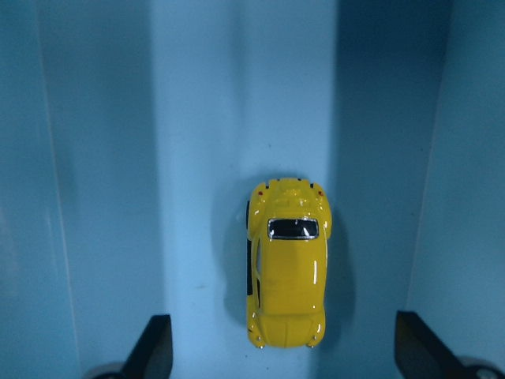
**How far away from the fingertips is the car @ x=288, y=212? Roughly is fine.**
I'd put it at 6 cm.

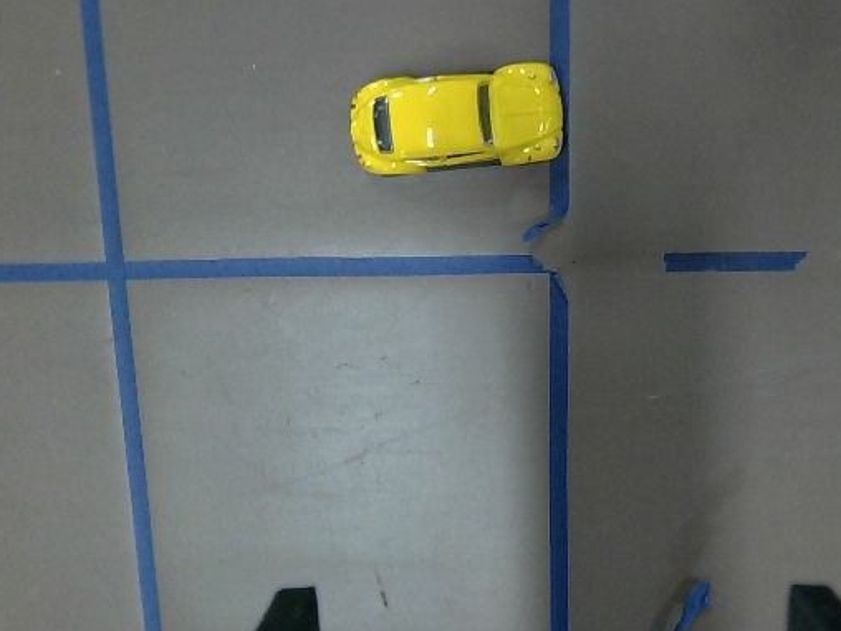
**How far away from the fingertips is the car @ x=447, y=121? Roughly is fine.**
I'd put it at 26 cm.

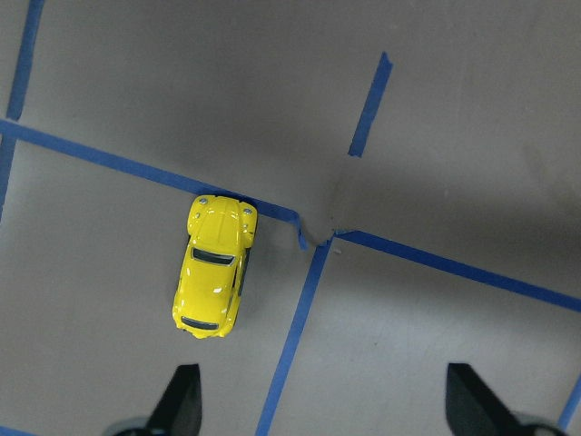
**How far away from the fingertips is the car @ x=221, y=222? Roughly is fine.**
I'd put it at 15 cm.

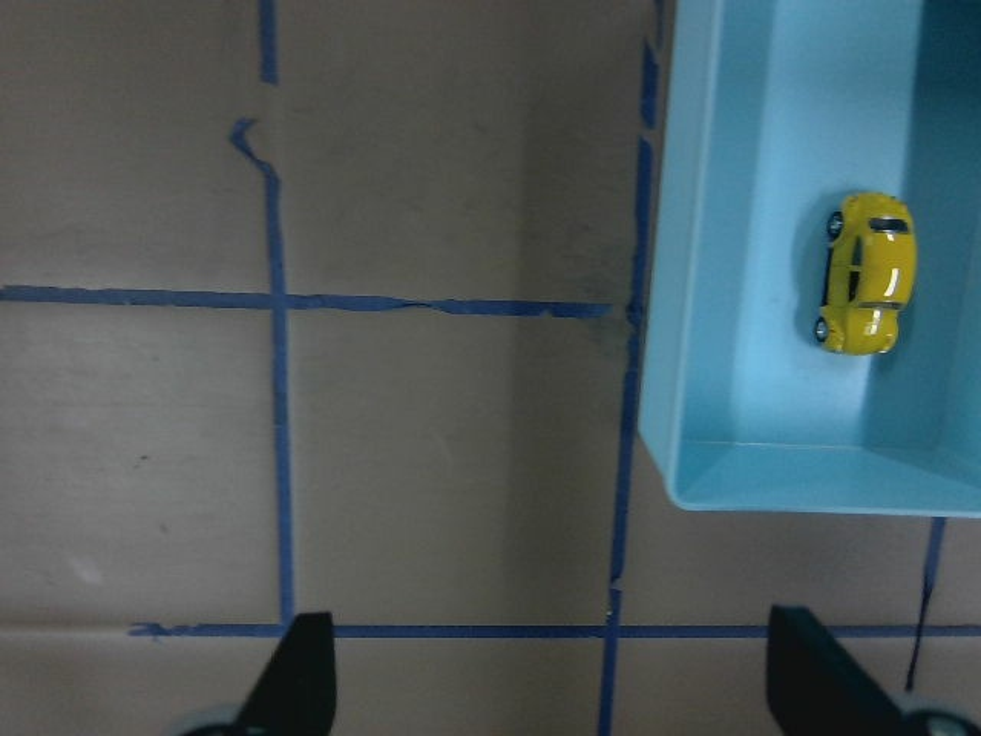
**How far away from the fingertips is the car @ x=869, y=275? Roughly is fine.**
I'd put it at 39 cm.

